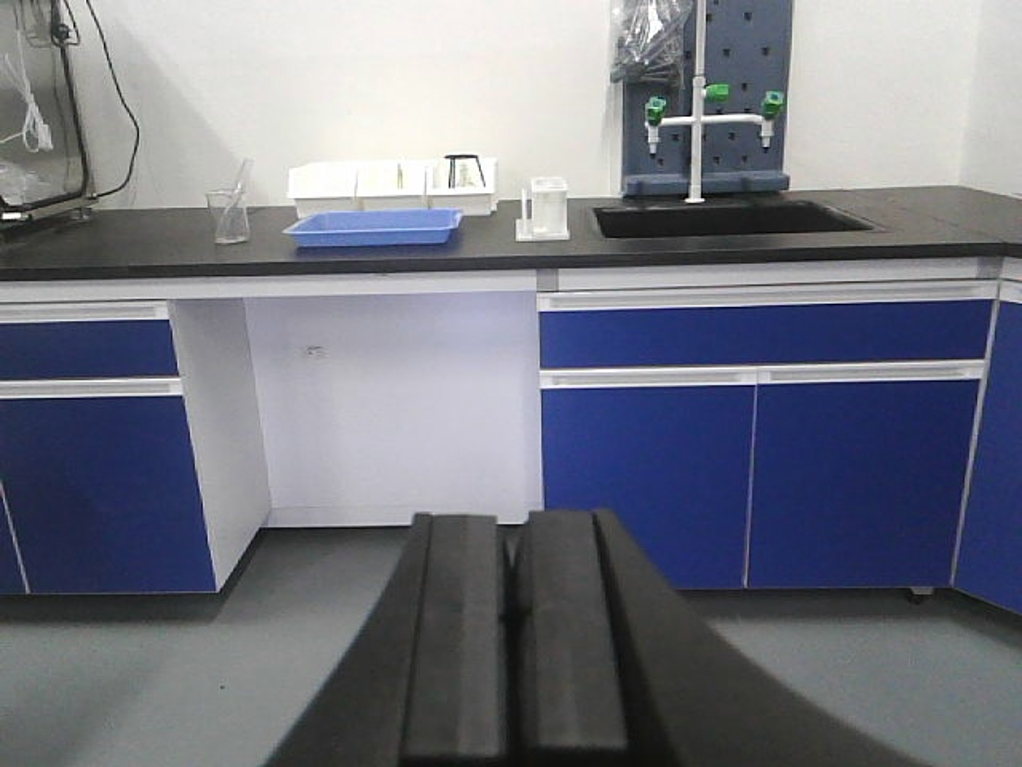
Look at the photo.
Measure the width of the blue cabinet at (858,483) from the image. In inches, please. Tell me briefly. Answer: Maybe 15.0 inches.
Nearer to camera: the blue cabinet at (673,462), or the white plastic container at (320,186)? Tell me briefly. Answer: The nearer one is the blue cabinet.
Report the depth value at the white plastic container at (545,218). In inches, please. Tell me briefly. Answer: The white plastic container at (545,218) sits about 58.8 inches away.
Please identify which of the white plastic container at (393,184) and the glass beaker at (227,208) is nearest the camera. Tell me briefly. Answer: It looks like the glass beaker is nearer.
